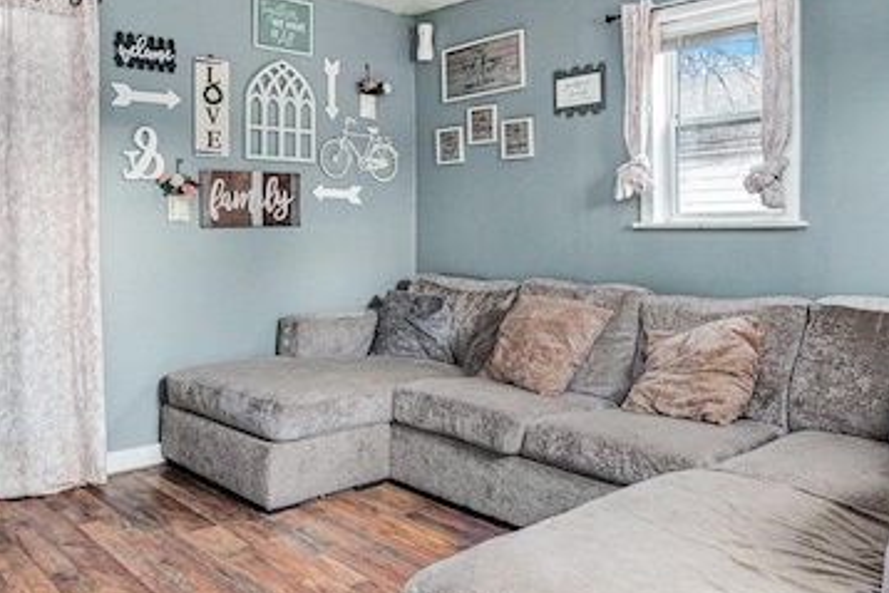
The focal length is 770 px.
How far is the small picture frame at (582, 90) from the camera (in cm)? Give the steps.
Opposite edges: (552, 89), (605, 89)
Actual size ~ 27.5 cm
Apparent size = 605 - 552 = 53 px
Distance = focal length * actual size / apparent size = 770 * 27.5 / 53 = 399.5 cm
